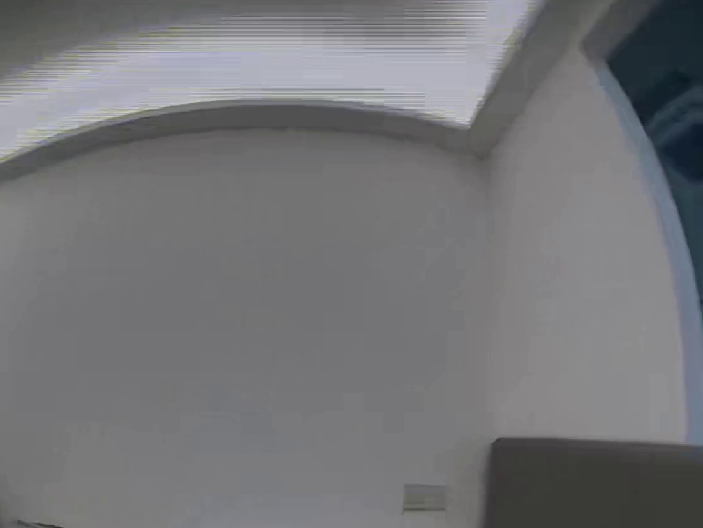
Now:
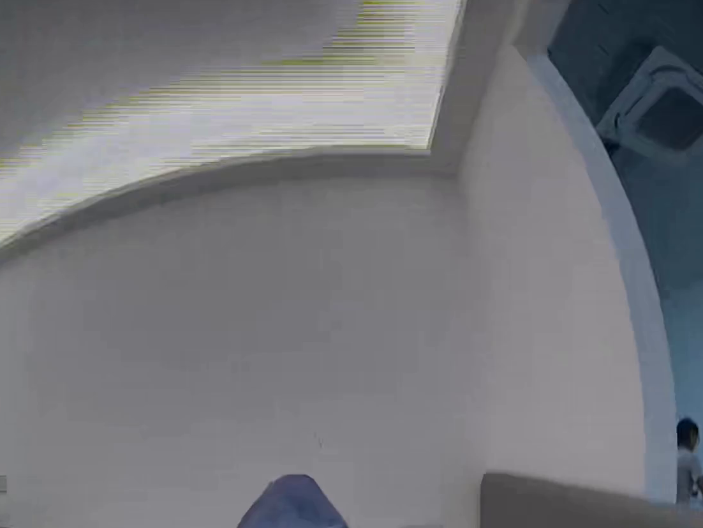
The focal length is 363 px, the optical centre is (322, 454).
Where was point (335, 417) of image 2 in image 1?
[348, 363]
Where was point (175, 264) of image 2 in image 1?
[193, 193]
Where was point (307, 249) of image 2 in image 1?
[334, 196]
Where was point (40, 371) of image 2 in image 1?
[28, 293]
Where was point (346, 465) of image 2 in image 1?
[355, 415]
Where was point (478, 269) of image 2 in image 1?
[502, 240]
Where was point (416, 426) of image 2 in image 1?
[430, 382]
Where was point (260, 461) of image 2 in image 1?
[262, 402]
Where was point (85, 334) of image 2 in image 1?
[84, 256]
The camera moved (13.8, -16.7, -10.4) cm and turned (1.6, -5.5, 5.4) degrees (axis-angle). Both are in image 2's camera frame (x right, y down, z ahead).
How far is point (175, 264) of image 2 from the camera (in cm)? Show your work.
Match in image 1: (193, 193)
Lens distortion: too large to triangulate
Estimated depth ≈ 143.6 cm
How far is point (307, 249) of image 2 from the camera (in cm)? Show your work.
Match in image 1: (334, 196)
Lens distortion: too large to triangulate
Estimated depth ≈ 140.7 cm
